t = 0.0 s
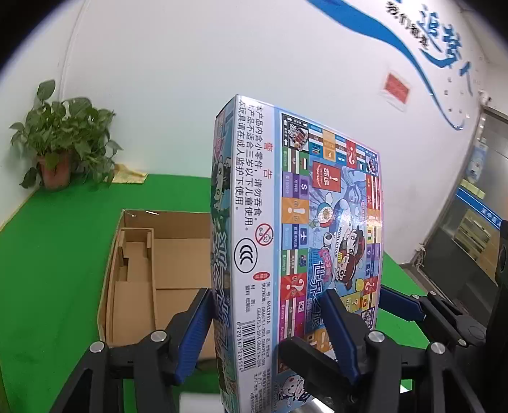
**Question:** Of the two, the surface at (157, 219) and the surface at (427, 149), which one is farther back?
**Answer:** the surface at (427, 149)

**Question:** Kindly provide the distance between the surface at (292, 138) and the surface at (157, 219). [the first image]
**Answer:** approximately 44.2 cm

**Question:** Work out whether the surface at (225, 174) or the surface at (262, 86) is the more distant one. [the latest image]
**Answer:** the surface at (262, 86)

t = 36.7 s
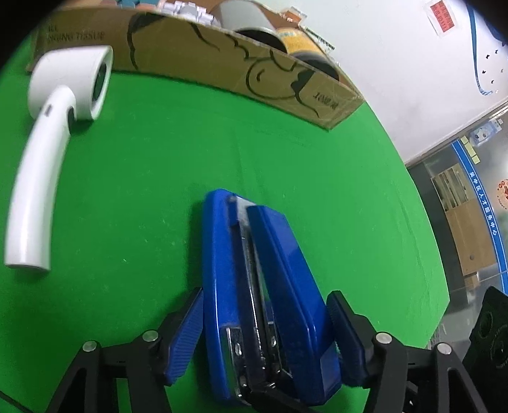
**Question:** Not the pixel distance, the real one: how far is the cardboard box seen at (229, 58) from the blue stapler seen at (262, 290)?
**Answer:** approximately 20.6 cm

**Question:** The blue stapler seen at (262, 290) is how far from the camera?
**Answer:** approximately 11.2 cm

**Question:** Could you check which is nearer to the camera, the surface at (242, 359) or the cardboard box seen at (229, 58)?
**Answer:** the surface at (242, 359)

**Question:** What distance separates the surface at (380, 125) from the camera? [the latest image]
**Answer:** approximately 64.6 cm

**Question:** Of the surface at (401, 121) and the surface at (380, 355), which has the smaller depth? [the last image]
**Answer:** the surface at (380, 355)

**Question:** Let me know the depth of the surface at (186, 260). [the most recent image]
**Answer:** approximately 12.8 cm

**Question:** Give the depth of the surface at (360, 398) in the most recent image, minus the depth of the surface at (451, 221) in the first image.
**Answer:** -151.1 cm

